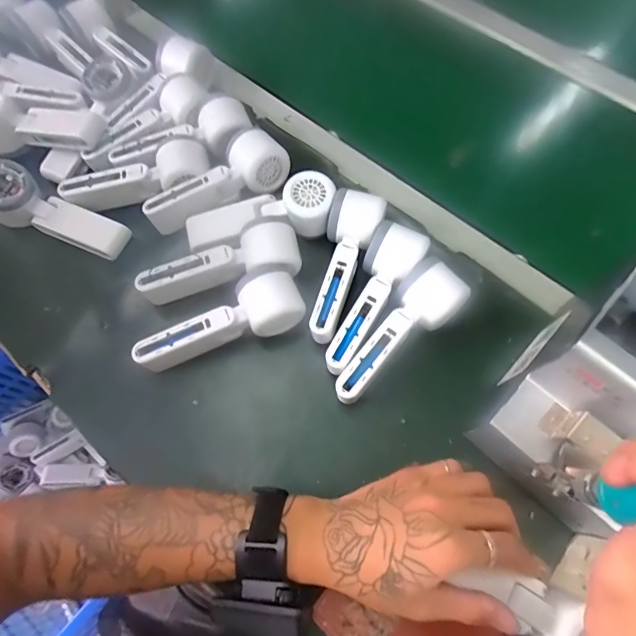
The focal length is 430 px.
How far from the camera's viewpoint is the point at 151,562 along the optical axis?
298 millimetres

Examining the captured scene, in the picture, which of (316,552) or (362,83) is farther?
(362,83)

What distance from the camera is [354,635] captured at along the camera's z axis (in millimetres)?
315

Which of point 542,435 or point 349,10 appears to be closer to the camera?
point 542,435

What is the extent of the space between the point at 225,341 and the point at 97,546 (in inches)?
7.92

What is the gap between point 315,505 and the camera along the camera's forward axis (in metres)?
0.326

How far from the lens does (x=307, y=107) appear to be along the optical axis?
1.189 meters

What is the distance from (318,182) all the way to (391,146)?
1.007 meters

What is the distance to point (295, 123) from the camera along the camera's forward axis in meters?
0.559

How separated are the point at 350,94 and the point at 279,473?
1.114 m

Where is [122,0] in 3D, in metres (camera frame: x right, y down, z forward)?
(-0.277, -0.450, 0.603)

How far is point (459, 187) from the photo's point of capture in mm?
1507

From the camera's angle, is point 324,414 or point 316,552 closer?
point 316,552

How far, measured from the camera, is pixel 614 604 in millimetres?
200

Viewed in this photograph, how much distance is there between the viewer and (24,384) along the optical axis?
0.838 metres

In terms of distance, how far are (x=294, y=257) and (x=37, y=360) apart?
0.280m

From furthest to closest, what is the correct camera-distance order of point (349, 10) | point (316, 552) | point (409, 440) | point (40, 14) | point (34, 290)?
point (349, 10)
point (40, 14)
point (34, 290)
point (409, 440)
point (316, 552)

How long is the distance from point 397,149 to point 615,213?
0.693m

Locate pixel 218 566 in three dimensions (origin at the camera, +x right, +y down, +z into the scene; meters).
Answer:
(-0.070, 0.173, 0.298)

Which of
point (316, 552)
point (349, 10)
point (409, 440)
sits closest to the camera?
point (316, 552)

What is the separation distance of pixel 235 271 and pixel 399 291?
6.72 inches

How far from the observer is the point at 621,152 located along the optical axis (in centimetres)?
127.3

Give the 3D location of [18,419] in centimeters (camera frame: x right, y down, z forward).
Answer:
(-59.6, 20.2, 84.9)
